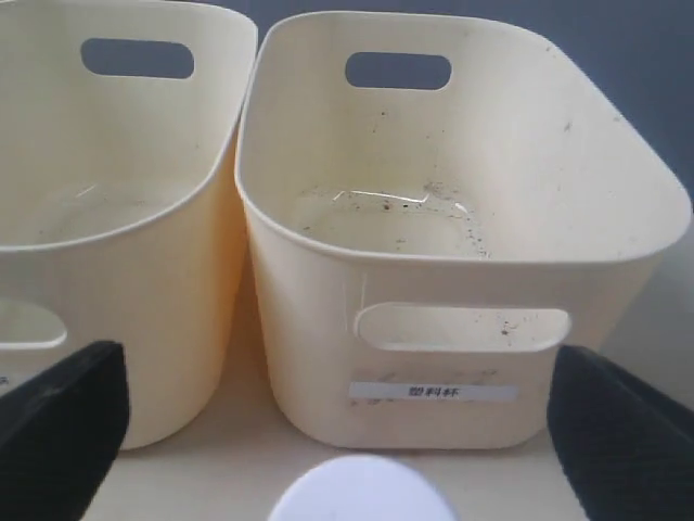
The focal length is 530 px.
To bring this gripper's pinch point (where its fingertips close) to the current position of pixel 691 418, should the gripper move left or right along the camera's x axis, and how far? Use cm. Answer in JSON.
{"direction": "right", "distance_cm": 5.7}

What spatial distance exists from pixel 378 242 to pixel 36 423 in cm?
32.0

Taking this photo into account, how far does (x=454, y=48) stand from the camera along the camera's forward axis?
0.373 meters

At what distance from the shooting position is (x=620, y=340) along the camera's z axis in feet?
1.104

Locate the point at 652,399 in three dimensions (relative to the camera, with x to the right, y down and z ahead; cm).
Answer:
(5.3, 2.8, 9.3)

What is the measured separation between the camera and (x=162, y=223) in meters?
0.180

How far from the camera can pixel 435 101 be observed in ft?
1.299

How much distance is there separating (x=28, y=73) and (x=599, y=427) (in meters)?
0.388

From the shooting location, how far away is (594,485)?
0.339 feet

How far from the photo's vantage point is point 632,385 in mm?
97

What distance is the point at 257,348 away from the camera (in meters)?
0.314

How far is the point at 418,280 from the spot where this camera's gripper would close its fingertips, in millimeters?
65

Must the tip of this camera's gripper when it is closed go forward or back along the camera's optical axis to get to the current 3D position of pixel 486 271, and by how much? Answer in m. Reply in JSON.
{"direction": "forward", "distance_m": 0.054}

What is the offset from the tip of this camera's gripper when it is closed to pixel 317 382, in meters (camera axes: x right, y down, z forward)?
(-0.012, 0.031, 0.111)

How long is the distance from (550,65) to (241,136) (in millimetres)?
203

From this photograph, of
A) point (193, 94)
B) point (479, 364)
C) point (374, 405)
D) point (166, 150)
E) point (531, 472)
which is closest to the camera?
point (479, 364)

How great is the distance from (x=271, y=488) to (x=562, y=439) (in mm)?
177

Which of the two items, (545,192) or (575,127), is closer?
(575,127)

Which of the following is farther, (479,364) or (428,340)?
(428,340)

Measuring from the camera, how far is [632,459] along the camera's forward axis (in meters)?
0.091

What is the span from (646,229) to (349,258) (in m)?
0.130

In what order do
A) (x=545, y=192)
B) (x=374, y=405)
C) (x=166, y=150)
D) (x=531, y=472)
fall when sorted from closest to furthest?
(x=374, y=405) → (x=531, y=472) → (x=545, y=192) → (x=166, y=150)

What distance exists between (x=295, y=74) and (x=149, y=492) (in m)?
0.251

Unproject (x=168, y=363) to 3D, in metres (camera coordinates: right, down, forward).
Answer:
(-0.075, 0.053, 0.229)

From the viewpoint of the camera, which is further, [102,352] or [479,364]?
[479,364]

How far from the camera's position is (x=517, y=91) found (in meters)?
0.349

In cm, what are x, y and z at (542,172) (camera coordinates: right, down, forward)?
(11.9, -4.0, 32.3)
